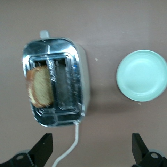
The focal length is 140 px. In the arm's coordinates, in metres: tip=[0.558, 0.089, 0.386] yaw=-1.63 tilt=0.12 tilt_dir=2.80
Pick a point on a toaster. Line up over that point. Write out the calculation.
Toaster: at (80, 69)
Where the gripper would land: (101, 80)
Error right in the image: about -0.053 m
Error up in the image: about 0.062 m
Image right, in the arm's axes = (cos(yaw), sin(yaw)) = (cos(-1.63), sin(-1.63)) = (-0.059, -0.998)
Image up, in the arm's axes = (-sin(yaw), cos(yaw)) = (0.998, -0.059)
Move = error right * image right + error up * image up = -0.053 * (-0.059, -0.998) + 0.062 * (0.998, -0.059) = (0.065, 0.049) m
Target = tip + move = (0.558, 0.089) + (0.065, 0.049) = (0.623, 0.138) m
Length of the move = sqrt(0.065^2 + 0.049^2) = 0.081 m
Already lined up (within 0.02 m)? 0.081 >= 0.02, so no
